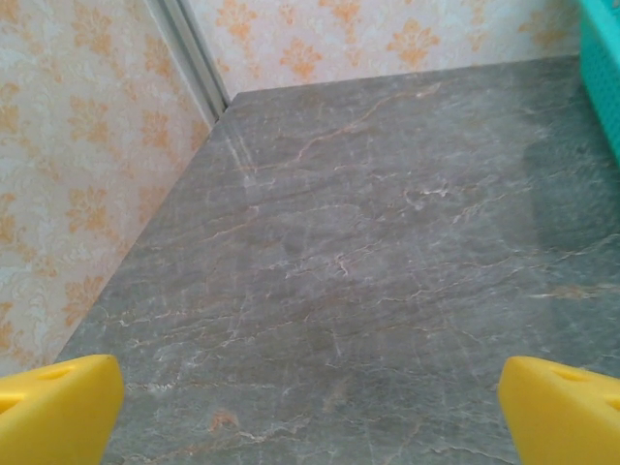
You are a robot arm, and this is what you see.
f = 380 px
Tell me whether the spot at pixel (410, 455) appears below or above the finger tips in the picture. Below
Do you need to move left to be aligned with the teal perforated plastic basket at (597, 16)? Nope
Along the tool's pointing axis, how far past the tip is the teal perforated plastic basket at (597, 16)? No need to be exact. About 0.23 metres
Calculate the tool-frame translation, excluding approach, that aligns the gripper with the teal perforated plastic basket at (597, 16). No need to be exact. 0.19 metres to the right, then 0.09 metres up
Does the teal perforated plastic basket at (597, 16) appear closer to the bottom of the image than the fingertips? Nope
